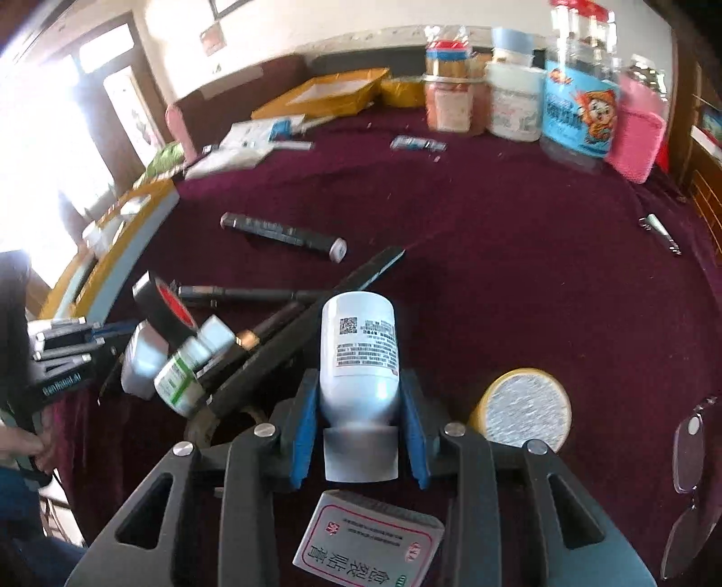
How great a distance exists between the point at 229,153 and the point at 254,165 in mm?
117

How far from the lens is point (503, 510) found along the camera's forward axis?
0.09 metres

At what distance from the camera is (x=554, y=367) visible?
0.399ft

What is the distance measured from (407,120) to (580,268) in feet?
1.10

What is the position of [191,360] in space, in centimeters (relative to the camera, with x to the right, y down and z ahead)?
(-9.2, 3.1, 12.9)

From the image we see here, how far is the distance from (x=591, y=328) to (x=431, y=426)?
132mm

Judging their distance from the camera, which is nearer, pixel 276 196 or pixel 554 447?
pixel 554 447

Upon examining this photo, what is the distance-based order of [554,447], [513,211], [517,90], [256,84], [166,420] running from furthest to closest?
1. [256,84]
2. [517,90]
3. [513,211]
4. [166,420]
5. [554,447]

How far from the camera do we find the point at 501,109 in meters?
0.26

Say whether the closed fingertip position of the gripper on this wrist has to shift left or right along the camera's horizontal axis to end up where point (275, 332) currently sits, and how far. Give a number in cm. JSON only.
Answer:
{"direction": "left", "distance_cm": 4.7}

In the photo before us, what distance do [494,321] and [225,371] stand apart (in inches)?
5.84

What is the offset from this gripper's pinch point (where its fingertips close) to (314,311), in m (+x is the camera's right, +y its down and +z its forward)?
(-0.025, -0.032, 0.015)

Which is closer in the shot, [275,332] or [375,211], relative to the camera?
[275,332]

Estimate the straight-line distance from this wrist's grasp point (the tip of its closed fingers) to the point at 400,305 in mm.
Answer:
55

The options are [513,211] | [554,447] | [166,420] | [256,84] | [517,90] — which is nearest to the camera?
[554,447]

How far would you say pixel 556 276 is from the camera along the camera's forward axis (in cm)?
15.4

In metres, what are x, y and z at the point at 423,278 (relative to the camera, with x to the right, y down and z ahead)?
(0.040, -0.016, 0.173)

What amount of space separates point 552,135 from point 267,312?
14.40 inches

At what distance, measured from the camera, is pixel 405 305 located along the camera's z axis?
164 mm

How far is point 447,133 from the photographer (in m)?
0.30

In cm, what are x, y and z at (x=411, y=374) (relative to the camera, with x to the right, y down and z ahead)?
(2.2, 3.0, 11.4)

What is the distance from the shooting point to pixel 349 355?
10.7 cm

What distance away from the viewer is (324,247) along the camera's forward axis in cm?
19.3

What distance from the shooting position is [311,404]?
9.6 cm

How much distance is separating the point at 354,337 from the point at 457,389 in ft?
0.20

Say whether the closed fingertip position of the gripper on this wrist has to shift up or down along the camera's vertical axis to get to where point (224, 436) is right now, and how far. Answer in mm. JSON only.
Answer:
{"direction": "down", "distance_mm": 38}

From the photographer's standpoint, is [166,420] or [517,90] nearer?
[166,420]
